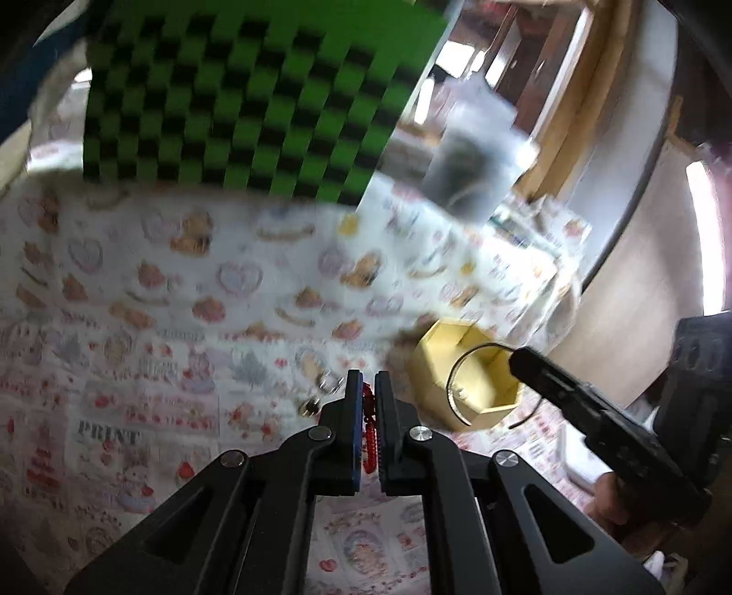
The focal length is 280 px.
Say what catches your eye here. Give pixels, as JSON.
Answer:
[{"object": "red braided cord bracelet", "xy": [368, 434]}]

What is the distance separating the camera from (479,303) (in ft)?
1.03

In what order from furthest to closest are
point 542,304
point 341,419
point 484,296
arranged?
point 542,304 → point 484,296 → point 341,419

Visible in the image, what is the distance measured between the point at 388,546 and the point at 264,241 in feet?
0.76

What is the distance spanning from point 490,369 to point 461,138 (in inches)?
10.33

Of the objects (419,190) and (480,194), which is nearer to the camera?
(480,194)

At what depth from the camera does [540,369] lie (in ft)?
0.43

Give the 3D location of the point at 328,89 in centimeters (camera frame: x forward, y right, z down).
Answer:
(10.5, -1.7, -10.4)

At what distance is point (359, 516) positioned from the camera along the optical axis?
15.4 centimetres

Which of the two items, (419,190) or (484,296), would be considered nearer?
(419,190)

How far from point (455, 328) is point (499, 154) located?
199mm

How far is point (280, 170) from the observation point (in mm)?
131

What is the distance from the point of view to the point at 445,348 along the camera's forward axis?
327 millimetres

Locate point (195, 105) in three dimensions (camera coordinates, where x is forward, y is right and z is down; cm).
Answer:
(8.9, -8.0, -9.4)

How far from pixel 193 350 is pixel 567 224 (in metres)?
0.53

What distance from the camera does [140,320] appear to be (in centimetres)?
18.6

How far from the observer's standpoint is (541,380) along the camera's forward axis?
130 mm

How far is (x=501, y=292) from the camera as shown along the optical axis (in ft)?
0.98
